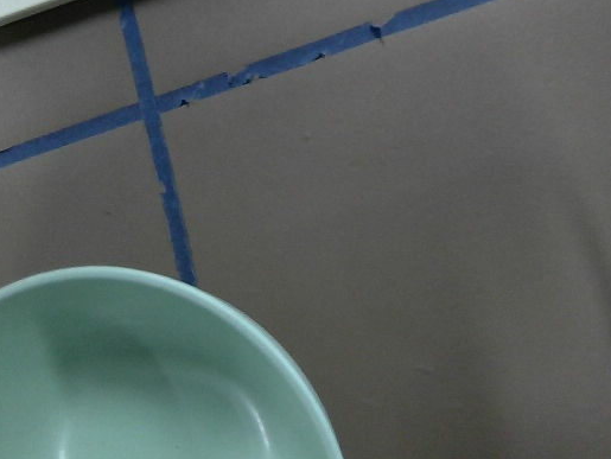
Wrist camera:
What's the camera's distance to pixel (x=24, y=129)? ~310 mm
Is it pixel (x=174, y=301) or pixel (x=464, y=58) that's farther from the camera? pixel (x=464, y=58)
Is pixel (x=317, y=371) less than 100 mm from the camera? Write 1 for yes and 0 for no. 0
